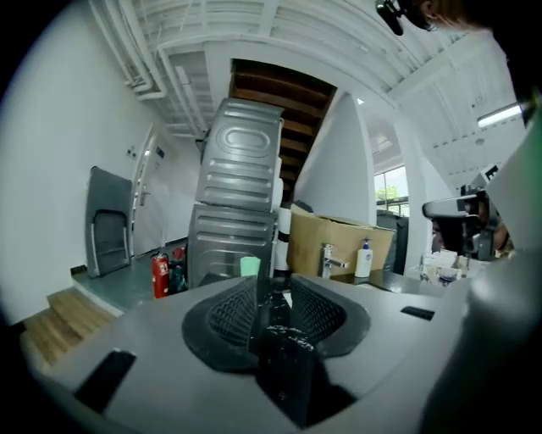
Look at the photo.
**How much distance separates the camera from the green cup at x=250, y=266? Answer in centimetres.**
43

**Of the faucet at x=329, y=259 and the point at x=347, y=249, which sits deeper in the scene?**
point at x=347, y=249

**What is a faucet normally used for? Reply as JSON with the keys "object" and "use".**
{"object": "faucet", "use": "controlling the flow of water for washing or filling things"}

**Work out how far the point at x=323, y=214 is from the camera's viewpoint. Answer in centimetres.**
158

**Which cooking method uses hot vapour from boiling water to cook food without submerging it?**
Steaming

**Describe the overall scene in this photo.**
A wide-angle view looks across a pale surface with a black gripper in the foreground, inside a white-walled room with a high white ceiling and exposed pipes. Tall grey panels stand in the middle, near a cardboard box, a faucet and a pump bottle. A door is on the left, and a window lets in daylight on the right.

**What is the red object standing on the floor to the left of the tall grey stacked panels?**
A fire extinguisher

